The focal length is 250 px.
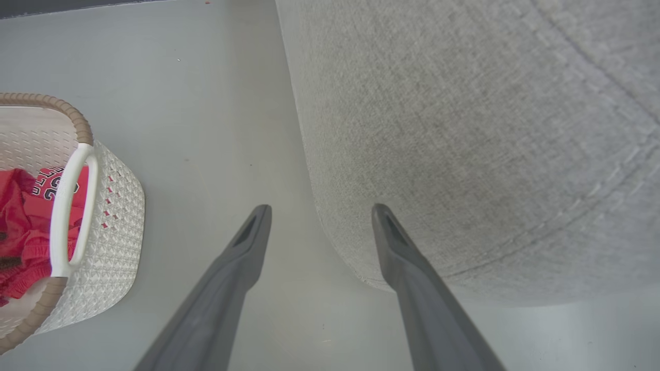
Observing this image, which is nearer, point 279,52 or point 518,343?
point 518,343

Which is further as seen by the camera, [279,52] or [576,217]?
[279,52]

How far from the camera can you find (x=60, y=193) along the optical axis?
0.600 ft

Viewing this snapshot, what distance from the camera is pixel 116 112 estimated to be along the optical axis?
384mm

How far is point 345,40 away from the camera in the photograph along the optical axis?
0.121 m

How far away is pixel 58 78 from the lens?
0.387 m

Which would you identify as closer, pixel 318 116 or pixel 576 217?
pixel 576 217

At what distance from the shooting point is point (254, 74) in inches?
16.96

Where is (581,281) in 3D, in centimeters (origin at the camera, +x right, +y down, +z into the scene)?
(9.3, 2.8, 8.8)

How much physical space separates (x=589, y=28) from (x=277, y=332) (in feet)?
1.195

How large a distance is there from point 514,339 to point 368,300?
0.217m

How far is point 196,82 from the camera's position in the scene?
415mm

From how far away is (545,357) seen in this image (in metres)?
0.341

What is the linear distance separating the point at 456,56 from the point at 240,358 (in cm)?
36.6

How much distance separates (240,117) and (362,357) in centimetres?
39.9

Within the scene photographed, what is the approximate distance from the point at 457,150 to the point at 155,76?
0.507 meters

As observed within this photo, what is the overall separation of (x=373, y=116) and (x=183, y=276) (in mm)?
337

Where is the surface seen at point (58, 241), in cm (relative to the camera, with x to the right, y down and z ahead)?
(-20.8, 2.8, 18.2)

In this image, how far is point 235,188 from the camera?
1.223ft

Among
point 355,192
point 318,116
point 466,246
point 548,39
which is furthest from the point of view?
point 318,116

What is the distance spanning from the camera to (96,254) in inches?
8.82

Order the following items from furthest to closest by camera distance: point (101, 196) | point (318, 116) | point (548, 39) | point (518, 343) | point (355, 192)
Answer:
1. point (518, 343)
2. point (101, 196)
3. point (318, 116)
4. point (355, 192)
5. point (548, 39)

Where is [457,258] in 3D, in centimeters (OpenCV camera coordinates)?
(5.4, 2.3, 10.5)
